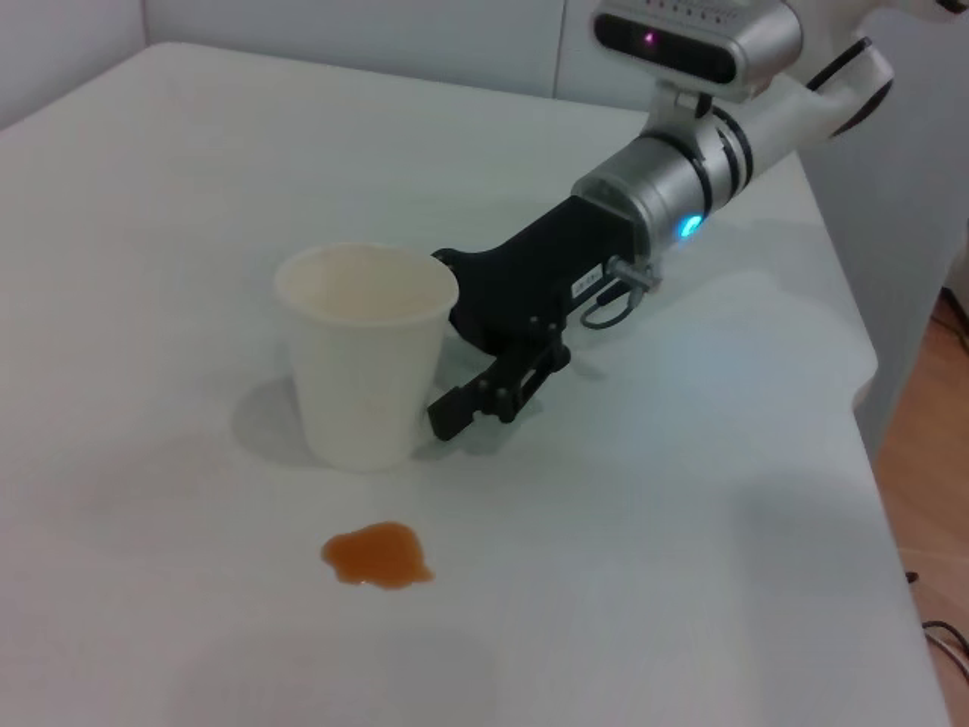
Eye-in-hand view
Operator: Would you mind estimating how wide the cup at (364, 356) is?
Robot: 6.1 centimetres
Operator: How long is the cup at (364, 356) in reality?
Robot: 9.9 centimetres
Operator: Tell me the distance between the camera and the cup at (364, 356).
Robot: 37.0 centimetres
